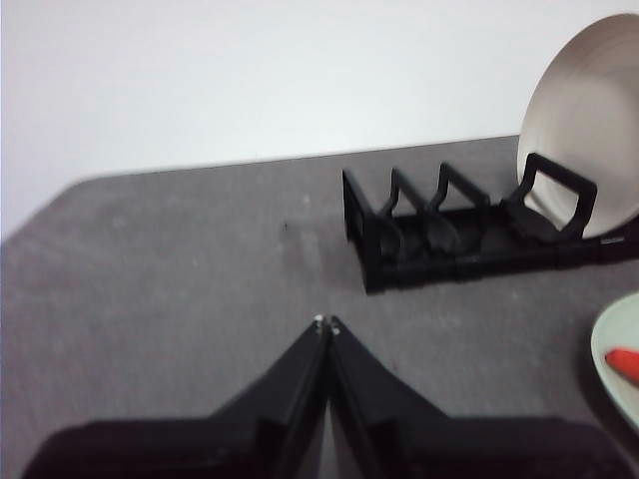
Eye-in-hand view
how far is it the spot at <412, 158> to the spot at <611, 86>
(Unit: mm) 331 mm
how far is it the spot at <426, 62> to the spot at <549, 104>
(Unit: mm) 304 mm
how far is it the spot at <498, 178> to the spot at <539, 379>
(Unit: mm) 387 mm
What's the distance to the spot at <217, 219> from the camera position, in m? 0.569 m
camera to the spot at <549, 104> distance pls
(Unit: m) 0.489 m
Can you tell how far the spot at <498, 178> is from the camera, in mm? 628 mm
